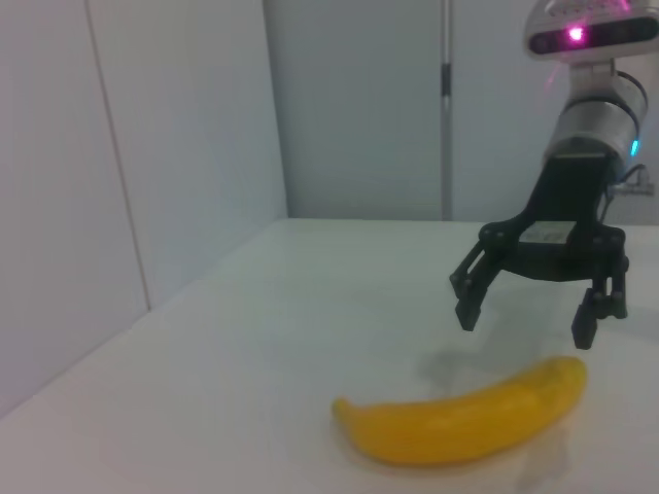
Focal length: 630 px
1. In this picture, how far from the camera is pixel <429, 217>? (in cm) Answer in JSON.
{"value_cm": 91.0}
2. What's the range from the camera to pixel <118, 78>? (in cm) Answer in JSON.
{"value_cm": 58.4}
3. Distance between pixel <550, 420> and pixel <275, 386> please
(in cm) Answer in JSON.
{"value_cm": 20.5}
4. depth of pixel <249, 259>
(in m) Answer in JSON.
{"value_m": 0.793}
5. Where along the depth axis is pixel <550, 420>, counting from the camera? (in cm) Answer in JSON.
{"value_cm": 41.1}
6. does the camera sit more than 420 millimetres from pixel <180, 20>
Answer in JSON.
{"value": true}
